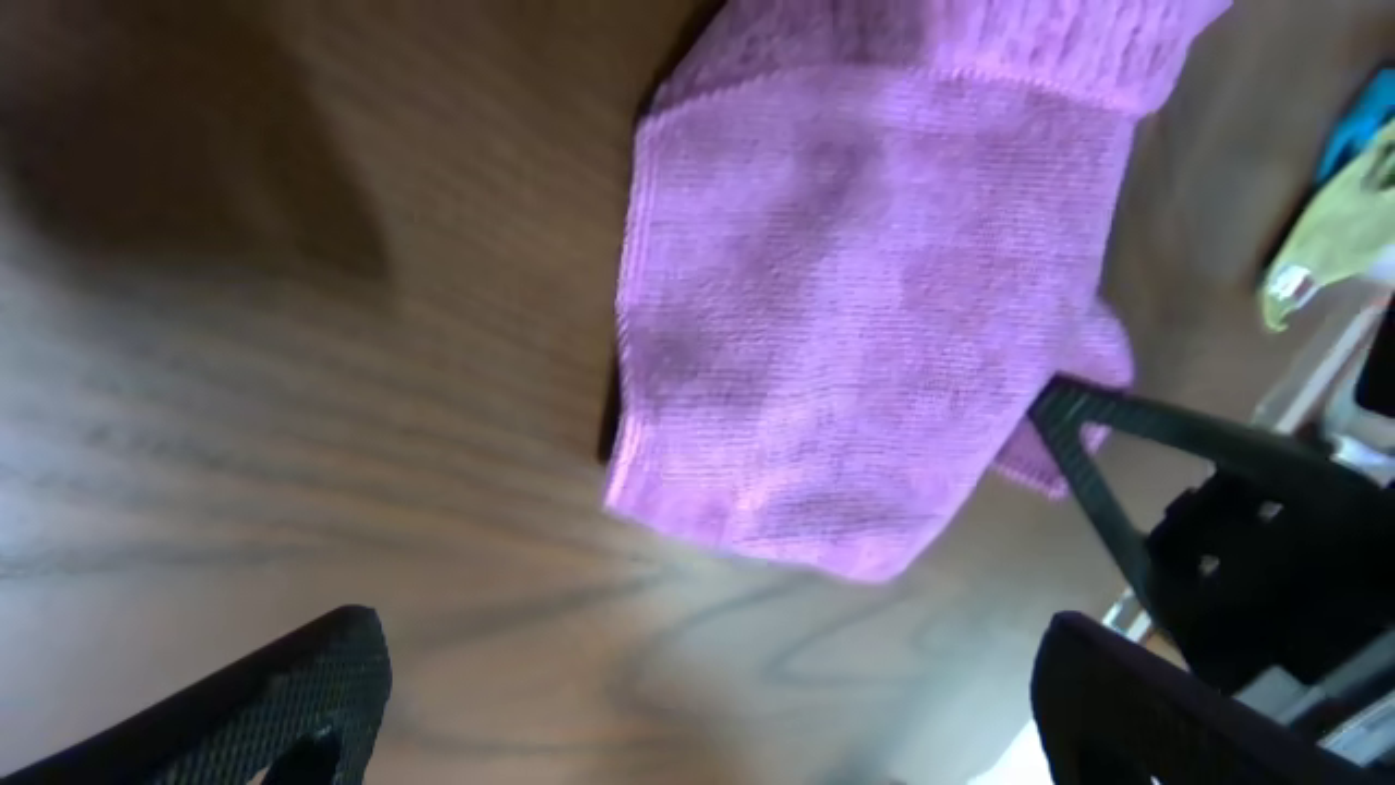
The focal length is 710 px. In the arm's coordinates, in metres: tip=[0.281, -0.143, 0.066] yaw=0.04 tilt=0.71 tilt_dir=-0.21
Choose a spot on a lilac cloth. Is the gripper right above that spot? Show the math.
Lilac cloth: at (883, 142)
Where the gripper would land: (452, 379)
Gap right in the image ≈ 0.110 m
Gap up in the image ≈ 0.033 m
Image right, in the arm's axes = (cos(yaw), sin(yaw)) = (cos(0.04), sin(0.04)) = (0.999, 0.040)
Image up, in the arm's axes = (-sin(yaw), cos(yaw)) = (-0.040, 0.999)
Move = gap right × image right + gap up × image up = 0.110 × (0.999, 0.040) + 0.033 × (-0.040, 0.999) = (0.109, 0.037) m
Target = tip + move = (0.281, -0.143) + (0.109, 0.037) = (0.390, -0.106) m
Distance to move = √(0.109² + 0.037²) = 0.115 m
Lined up (within 0.02 m)? 0.115 ≥ 0.02, so no
